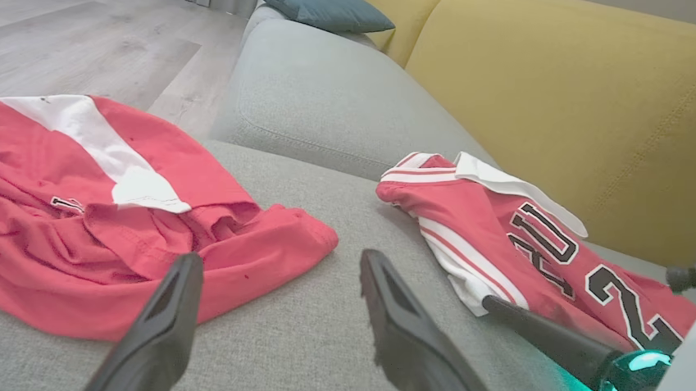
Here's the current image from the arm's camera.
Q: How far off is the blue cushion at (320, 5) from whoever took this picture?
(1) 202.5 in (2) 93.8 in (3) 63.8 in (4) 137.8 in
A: 3
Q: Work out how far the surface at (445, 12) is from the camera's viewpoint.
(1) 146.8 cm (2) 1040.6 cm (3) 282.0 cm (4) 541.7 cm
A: 1
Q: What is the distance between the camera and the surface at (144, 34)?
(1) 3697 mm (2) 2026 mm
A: 2
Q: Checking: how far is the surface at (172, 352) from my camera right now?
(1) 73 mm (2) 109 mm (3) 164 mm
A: 1
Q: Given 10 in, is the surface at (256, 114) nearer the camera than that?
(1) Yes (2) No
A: 2
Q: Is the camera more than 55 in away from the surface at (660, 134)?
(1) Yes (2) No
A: 2
